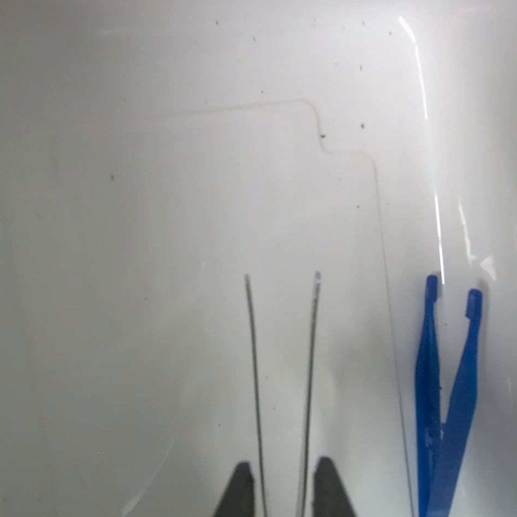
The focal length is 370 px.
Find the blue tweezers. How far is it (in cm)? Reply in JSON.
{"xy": [441, 437], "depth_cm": 14.5}
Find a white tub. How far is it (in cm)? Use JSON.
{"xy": [57, 142], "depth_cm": 12.9}
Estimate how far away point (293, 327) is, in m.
0.139
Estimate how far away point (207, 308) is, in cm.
13.5
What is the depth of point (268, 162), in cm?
13.3
